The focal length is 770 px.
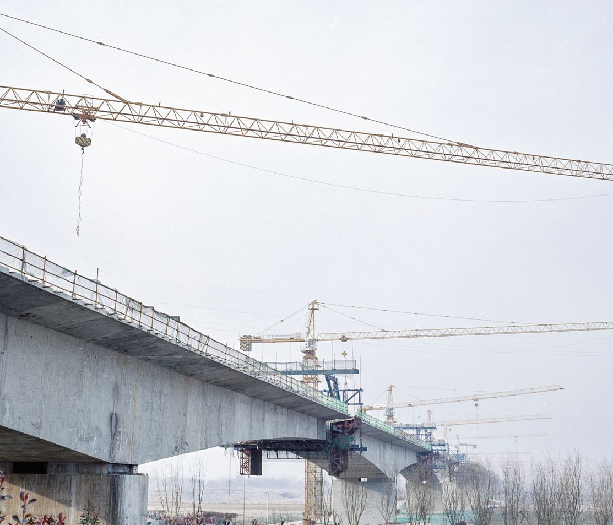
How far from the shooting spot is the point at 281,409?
50752 millimetres

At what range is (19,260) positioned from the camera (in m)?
23.0

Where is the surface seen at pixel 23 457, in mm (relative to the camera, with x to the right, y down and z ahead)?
(-11751, 8111, 31355)

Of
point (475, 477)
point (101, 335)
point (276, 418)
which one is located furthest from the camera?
point (475, 477)

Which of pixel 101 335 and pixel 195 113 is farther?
pixel 195 113

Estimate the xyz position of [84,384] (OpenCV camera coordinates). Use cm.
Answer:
(-833, 459, 2848)

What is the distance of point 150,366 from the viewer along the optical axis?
33.1m

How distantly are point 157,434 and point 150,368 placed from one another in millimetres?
2925

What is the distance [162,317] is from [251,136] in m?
42.4

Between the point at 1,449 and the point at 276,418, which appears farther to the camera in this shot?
the point at 276,418

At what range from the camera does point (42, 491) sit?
103 feet

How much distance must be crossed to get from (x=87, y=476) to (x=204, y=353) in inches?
282

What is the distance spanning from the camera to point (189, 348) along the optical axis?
3228 centimetres

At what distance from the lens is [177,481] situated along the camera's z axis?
68085 mm

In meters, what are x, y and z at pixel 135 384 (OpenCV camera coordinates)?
(-7.17, 5.11, 31.93)

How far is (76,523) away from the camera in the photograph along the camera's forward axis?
30471 millimetres

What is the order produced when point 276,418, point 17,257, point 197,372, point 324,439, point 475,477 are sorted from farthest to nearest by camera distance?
point 475,477, point 324,439, point 276,418, point 197,372, point 17,257

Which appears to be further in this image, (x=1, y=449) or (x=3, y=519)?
(x=1, y=449)

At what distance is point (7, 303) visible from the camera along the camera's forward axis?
79.0 feet

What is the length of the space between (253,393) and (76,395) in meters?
17.0

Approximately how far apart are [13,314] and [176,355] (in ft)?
29.9

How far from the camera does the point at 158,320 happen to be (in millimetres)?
30603

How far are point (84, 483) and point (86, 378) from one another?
15.8ft
